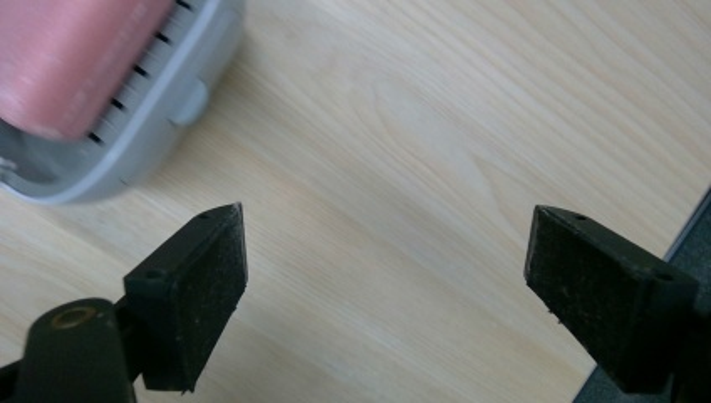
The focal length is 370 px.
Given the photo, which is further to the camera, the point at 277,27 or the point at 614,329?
the point at 277,27

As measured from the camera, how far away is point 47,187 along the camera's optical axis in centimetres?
15.0

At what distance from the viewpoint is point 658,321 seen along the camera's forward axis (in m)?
0.064

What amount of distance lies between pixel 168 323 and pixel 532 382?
233mm

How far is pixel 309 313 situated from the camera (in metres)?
0.204

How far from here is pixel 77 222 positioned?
187 millimetres

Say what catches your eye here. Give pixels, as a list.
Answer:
- soap bar [67,57]

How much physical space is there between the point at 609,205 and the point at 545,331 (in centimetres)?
8.8

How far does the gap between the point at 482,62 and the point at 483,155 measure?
0.053 meters

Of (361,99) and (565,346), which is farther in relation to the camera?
(565,346)

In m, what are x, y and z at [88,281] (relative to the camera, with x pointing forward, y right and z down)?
(0.190, -0.140, 0.042)

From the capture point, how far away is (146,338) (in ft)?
0.217

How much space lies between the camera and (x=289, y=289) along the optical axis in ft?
0.663

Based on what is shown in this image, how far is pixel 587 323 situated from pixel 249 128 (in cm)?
17.2

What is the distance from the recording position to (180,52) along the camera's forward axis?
0.143 m

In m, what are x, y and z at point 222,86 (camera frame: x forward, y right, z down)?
(0.192, -0.070, -0.061)

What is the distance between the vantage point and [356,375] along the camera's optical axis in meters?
0.210

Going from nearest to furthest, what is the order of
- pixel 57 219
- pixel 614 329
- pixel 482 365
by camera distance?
pixel 614 329 < pixel 57 219 < pixel 482 365
